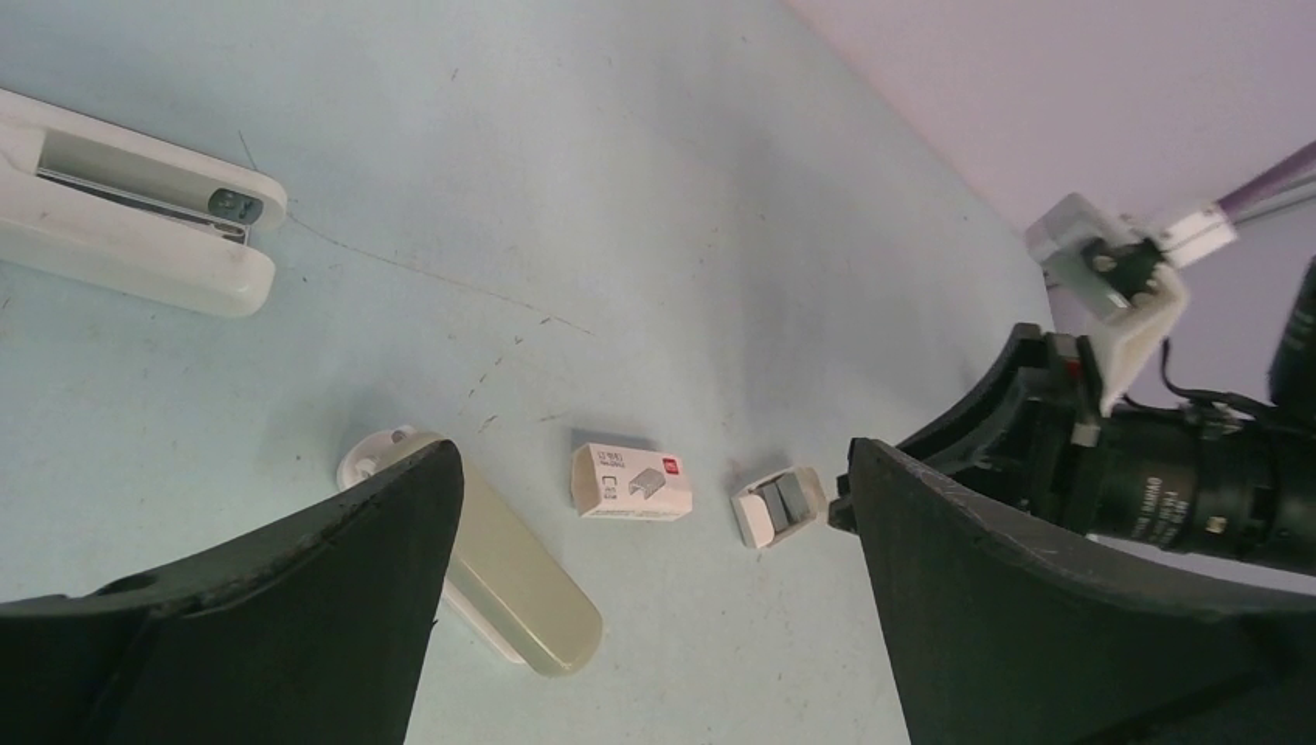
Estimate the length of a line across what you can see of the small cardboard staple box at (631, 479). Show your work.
Actual size ≈ 3.2 cm
Opposite edges: (629, 519), (633, 449)
Size in pixels = √((633 - 629)² + (519 - 449)²) = 70 px
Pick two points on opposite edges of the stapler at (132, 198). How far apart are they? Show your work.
Actual size ≈ 4.7 cm
Opposite edges: (107, 286), (150, 137)
Size in pixels = √((150 - 107)² + (286 - 137)²) = 155 px
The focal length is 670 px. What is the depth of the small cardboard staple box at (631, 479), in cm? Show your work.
Depth = focal length · actual size / size in pixels = 670 · 3.2 / 70 = 30.6 cm
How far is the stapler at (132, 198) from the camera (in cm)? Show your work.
Depth = focal length · actual size / size in pixels = 670 · 4.7 / 155 = 20.3 cm
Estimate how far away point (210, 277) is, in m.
0.202
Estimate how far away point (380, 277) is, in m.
0.268
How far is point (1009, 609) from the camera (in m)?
0.081
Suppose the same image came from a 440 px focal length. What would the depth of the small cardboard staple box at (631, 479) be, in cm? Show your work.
Depth = focal length · actual size / size in pixels = 440 · 3.2 / 70 = 20.1 cm
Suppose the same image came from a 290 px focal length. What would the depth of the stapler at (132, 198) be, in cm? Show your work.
Depth = focal length · actual size / size in pixels = 290 · 4.7 / 155 = 8.8 cm
